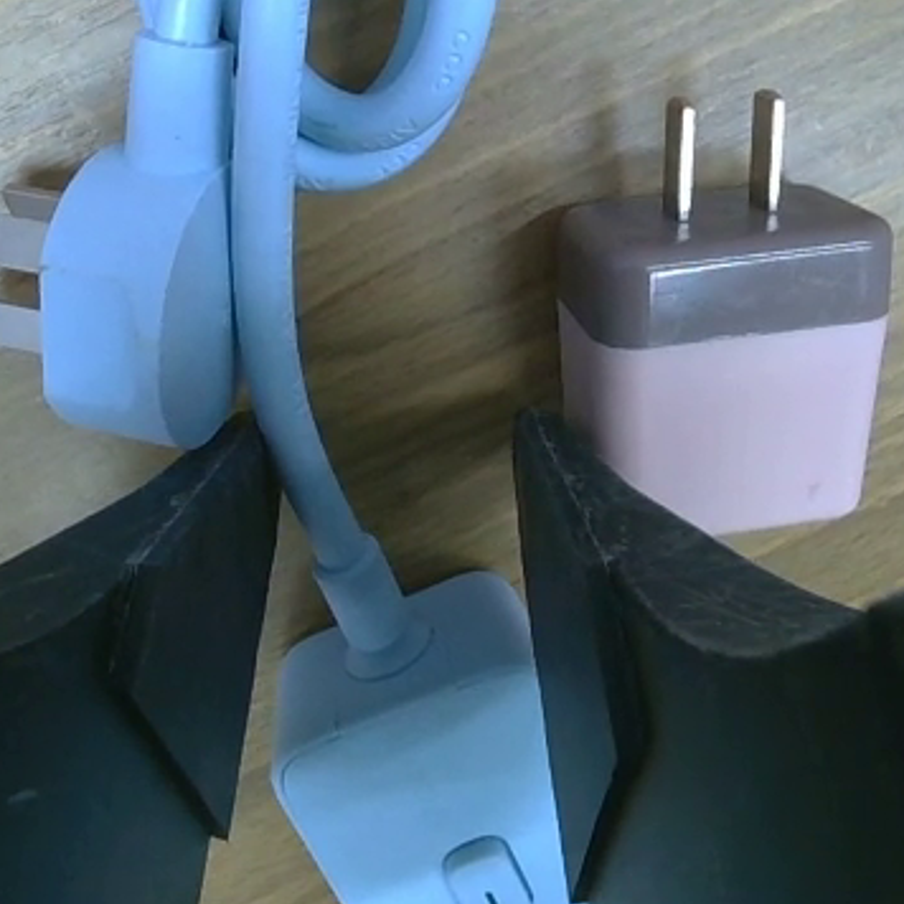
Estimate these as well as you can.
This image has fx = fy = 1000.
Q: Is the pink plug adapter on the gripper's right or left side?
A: Right.
